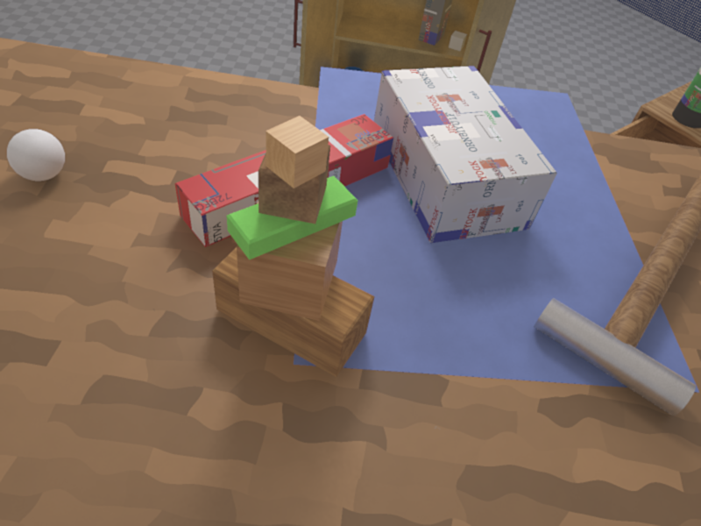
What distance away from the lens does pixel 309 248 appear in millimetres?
332

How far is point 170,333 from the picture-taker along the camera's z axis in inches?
15.76

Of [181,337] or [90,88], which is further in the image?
[90,88]

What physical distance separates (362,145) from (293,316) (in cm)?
20.5

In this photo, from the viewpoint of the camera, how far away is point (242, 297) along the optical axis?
0.362m

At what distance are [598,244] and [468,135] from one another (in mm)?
156

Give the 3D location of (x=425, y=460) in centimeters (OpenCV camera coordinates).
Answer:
(4.8, 12.6, 35.9)

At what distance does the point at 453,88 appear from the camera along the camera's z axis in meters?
0.532

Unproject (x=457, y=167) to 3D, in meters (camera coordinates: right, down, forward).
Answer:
(0.086, -0.077, 0.453)

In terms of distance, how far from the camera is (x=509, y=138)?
0.487 meters

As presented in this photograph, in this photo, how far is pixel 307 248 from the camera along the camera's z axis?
33.2 cm

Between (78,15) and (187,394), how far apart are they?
2442 mm

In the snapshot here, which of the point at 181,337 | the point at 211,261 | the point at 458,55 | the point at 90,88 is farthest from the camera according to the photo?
the point at 458,55

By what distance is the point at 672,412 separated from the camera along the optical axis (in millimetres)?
390

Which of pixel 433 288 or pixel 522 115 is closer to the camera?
pixel 433 288

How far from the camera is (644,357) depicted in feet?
1.309

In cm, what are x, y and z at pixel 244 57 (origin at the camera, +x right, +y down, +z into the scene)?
(-42.1, -81.3, 223.1)

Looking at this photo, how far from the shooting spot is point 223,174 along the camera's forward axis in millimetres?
462

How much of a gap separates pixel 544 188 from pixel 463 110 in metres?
0.103

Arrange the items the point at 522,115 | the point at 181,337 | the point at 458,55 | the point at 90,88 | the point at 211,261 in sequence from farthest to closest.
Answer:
the point at 458,55 > the point at 522,115 > the point at 90,88 > the point at 211,261 > the point at 181,337

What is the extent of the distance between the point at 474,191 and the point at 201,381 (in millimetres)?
253

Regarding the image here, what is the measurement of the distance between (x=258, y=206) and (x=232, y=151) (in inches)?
9.54
